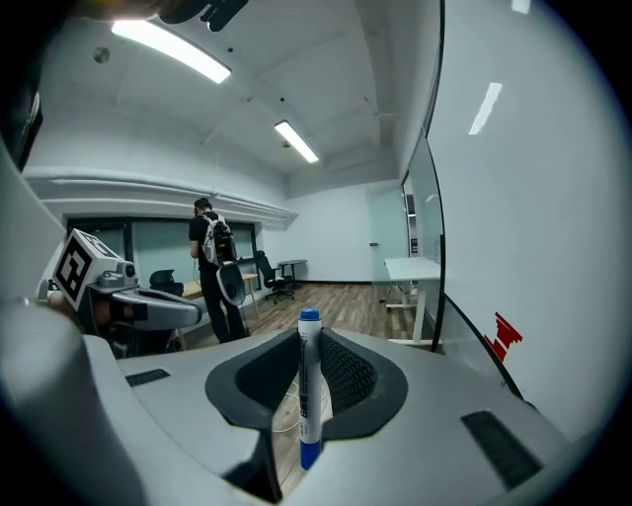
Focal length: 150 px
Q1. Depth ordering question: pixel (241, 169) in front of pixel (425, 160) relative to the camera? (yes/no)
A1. No

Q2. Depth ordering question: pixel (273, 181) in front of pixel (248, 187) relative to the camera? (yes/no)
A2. No

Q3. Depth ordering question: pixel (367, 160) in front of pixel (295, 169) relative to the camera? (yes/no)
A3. Yes

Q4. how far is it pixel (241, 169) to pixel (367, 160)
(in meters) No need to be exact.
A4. 2.9

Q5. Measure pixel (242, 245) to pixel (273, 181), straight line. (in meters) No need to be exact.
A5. 1.9

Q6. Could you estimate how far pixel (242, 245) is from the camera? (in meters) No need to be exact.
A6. 3.2

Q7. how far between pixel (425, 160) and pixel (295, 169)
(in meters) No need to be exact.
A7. 3.4

